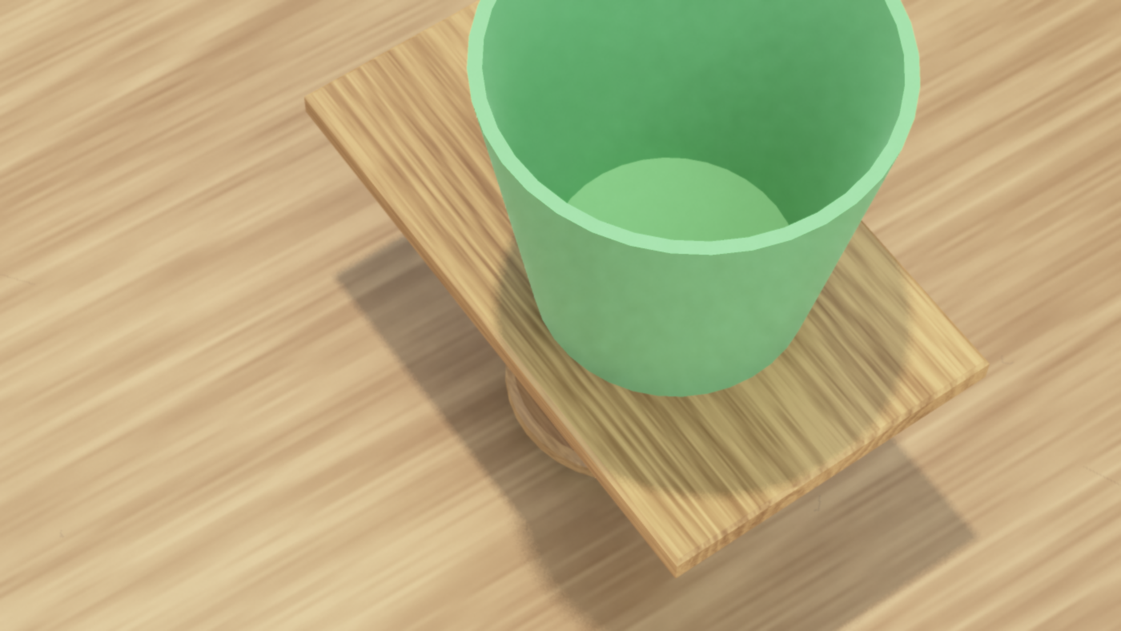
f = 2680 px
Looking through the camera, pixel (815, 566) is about 645 millimetres away.
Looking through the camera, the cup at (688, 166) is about 610 millimetres away.
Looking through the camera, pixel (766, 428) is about 582 millimetres away.
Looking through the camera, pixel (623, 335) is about 556 millimetres away.
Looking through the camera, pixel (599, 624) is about 636 millimetres away.
